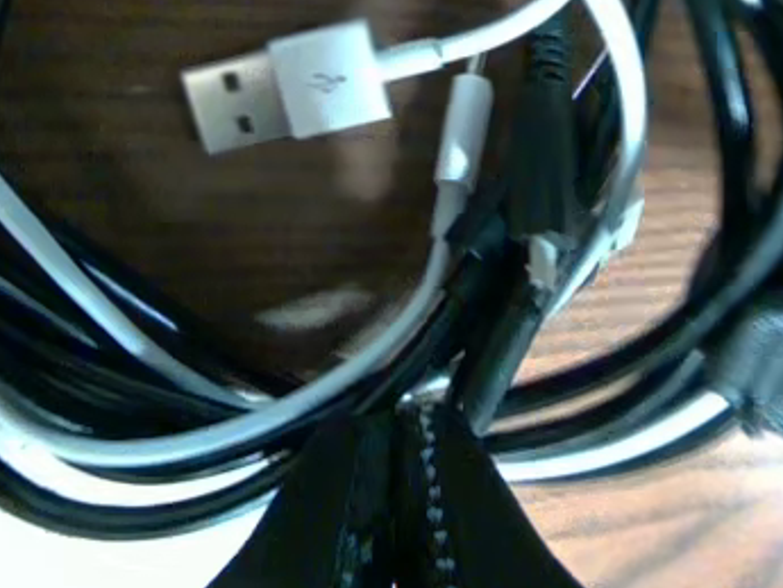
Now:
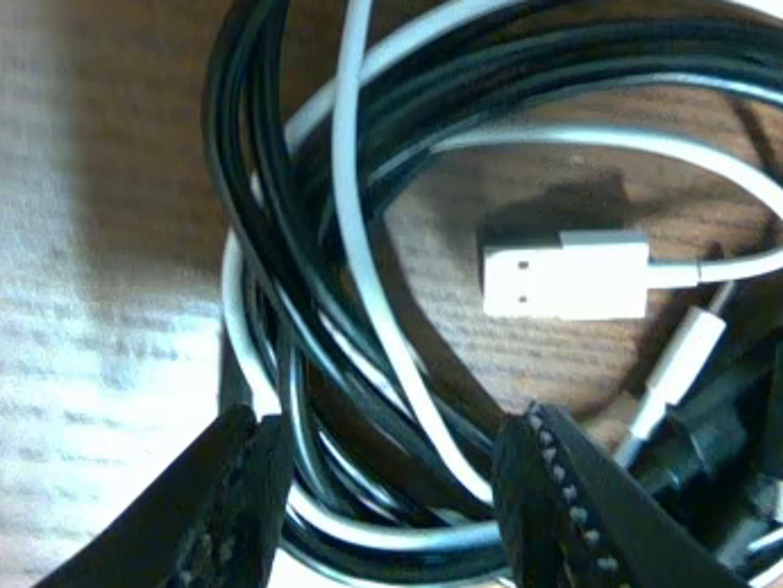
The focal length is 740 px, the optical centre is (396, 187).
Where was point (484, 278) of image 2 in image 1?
moved
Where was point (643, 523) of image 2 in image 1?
on the gripper
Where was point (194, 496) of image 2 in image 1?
on the gripper
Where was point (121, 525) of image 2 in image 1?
on the gripper
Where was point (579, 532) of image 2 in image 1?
on the gripper
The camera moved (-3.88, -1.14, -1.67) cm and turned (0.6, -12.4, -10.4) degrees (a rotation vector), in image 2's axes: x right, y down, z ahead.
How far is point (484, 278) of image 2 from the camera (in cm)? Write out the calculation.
In image 1: it moved, so can't triangulate
Estimated depth ≈ 12.1 cm
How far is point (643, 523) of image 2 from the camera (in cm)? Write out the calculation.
In image 1: it moves with the camera, so can't triangulate
Estimated depth ≈ 6.5 cm
